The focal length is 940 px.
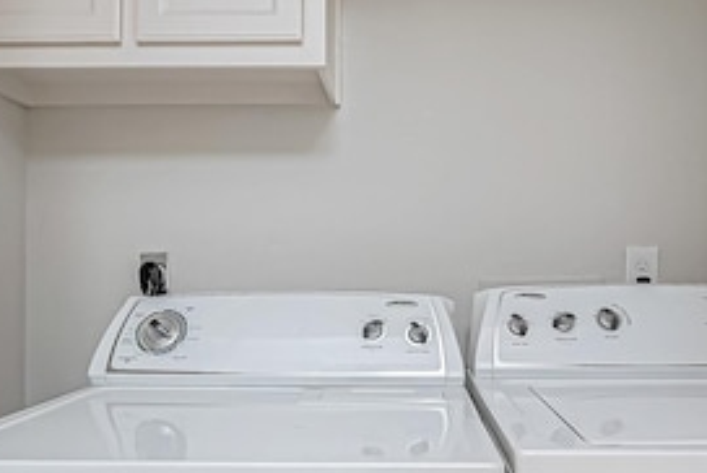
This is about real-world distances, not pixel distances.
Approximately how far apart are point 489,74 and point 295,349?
85 centimetres

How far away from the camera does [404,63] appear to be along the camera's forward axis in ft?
7.48

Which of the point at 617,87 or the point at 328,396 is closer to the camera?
the point at 328,396

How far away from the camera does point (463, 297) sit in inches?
88.9

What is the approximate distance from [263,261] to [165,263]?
0.24m

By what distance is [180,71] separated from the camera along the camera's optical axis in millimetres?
1999

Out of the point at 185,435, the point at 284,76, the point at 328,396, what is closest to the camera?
the point at 185,435

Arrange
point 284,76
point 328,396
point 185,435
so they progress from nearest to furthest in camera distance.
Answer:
point 185,435 < point 328,396 < point 284,76

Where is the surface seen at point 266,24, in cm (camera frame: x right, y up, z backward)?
(-17, 43, -190)

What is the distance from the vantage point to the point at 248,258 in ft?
7.48

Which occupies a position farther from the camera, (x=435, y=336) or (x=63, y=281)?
(x=63, y=281)

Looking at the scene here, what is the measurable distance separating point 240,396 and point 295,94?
2.61 ft

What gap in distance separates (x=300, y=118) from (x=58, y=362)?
85cm

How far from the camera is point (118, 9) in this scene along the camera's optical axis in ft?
6.27

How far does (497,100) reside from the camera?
7.45 feet

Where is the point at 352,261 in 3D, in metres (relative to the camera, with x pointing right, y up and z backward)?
(0.00, -0.06, -2.28)

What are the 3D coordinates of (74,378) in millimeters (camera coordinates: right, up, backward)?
(-688, -351, -2319)

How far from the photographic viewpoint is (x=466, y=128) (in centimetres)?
227

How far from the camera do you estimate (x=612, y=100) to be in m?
2.25

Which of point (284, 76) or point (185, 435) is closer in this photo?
point (185, 435)

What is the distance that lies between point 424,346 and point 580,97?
2.55 feet

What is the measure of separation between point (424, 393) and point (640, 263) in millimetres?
759

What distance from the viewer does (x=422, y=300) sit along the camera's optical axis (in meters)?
2.00
